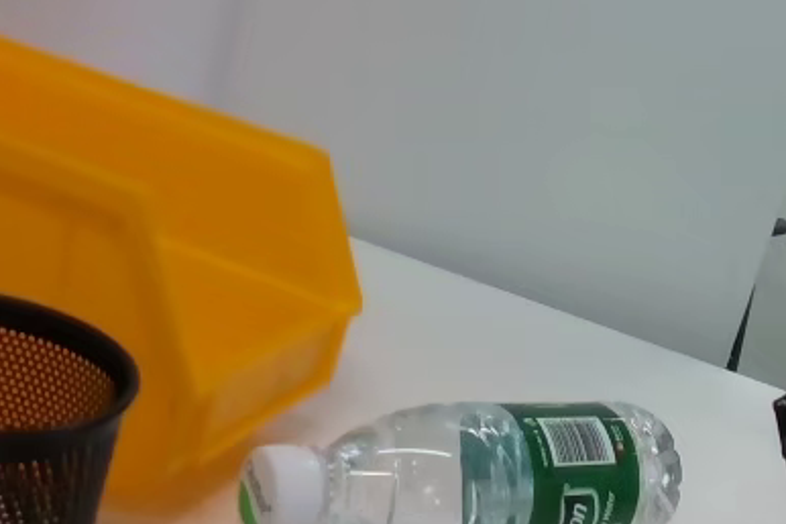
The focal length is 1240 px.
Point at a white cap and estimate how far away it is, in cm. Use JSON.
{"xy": [286, 480], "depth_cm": 41.1}
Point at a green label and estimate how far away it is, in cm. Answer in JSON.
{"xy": [579, 441], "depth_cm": 47.6}
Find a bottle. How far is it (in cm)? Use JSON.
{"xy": [457, 486], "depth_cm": 44.3}
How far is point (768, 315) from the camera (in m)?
2.640
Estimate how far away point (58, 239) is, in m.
0.419
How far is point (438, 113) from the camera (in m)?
0.868
